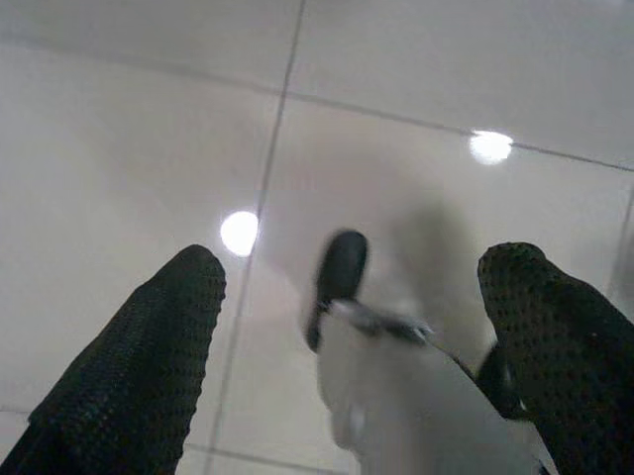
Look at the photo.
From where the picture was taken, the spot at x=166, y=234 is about 568 mm away.
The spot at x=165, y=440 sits 64 mm from the camera.
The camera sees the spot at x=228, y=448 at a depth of 598 mm.
